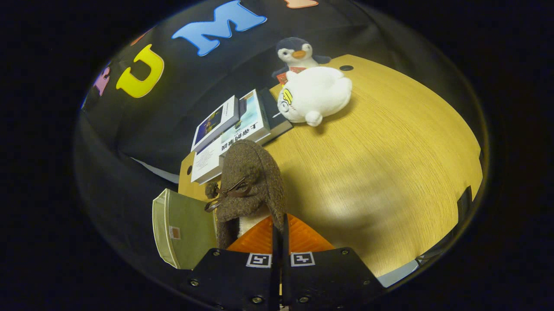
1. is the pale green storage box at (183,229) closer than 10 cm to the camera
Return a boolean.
false
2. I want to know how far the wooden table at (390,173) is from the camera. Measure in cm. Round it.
20 cm
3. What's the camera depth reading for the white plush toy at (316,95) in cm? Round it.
26 cm
